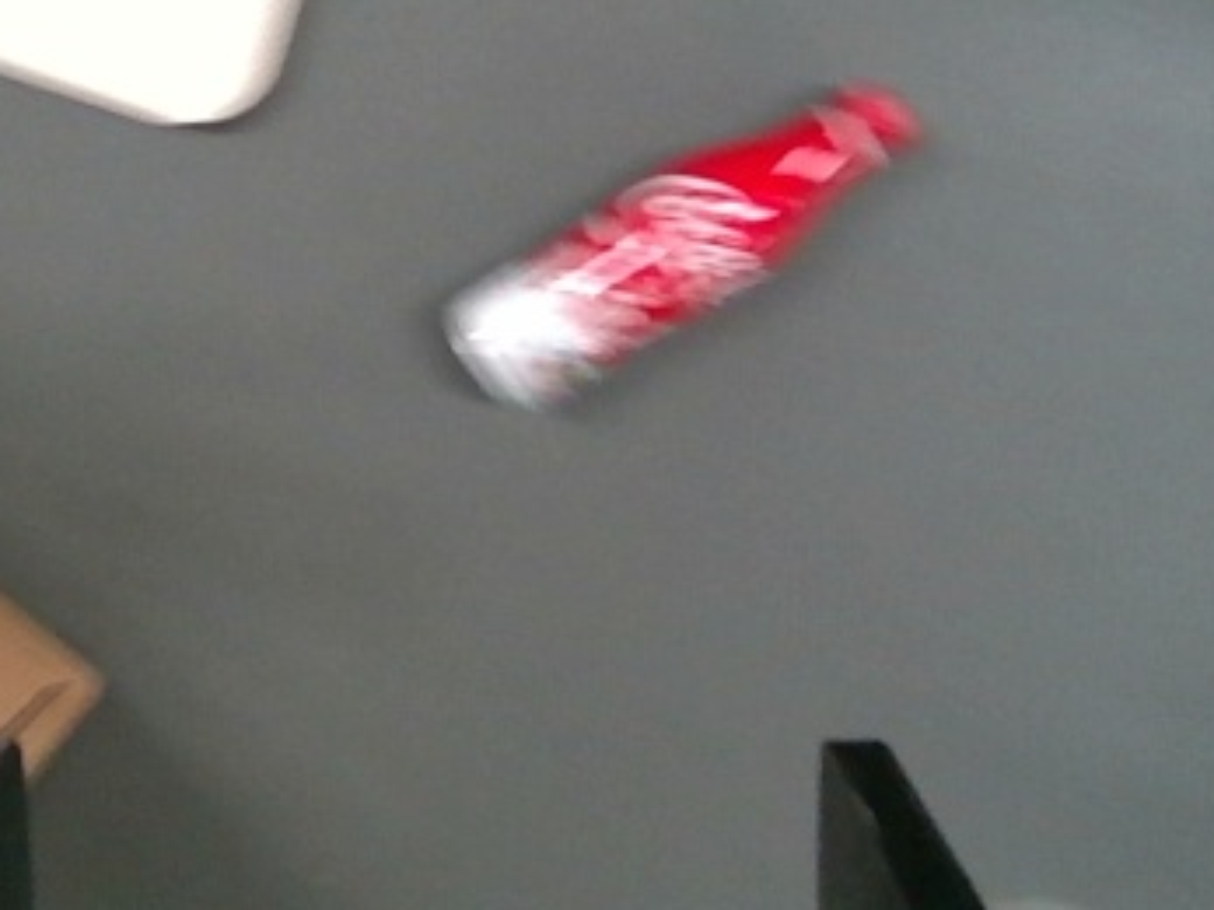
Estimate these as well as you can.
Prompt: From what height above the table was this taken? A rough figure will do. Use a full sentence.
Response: The lens's height over the table is 563 mm.

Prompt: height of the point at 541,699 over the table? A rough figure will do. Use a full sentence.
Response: The point at 541,699 is 0 mm above the table.

